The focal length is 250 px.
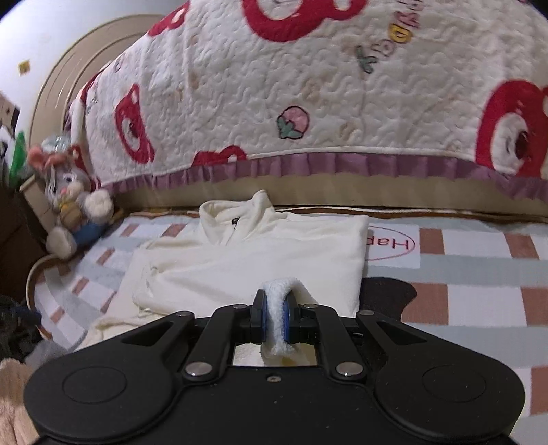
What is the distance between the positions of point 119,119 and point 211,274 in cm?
61.2

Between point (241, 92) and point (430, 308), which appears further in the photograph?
point (241, 92)

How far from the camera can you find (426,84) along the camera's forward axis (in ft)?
0.963

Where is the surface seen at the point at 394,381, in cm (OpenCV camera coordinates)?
(2.9, 3.5, 4.9)

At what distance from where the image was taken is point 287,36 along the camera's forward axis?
0.339m

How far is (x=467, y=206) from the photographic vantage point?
38.5 centimetres

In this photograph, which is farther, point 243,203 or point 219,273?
point 243,203

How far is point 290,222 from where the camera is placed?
19.08 inches

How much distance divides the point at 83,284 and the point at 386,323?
81.1cm

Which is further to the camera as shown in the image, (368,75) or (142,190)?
(142,190)

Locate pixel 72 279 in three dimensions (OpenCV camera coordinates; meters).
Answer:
(-0.669, 0.145, 0.650)

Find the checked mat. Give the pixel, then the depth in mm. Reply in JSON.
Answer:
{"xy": [480, 259], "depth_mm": 306}

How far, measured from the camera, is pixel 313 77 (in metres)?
0.372

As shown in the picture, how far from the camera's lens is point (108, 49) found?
950mm

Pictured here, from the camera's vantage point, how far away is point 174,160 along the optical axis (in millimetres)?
629

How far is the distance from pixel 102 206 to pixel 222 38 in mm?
680

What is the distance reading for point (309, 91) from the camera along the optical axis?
15.38 inches

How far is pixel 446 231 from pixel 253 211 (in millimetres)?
376
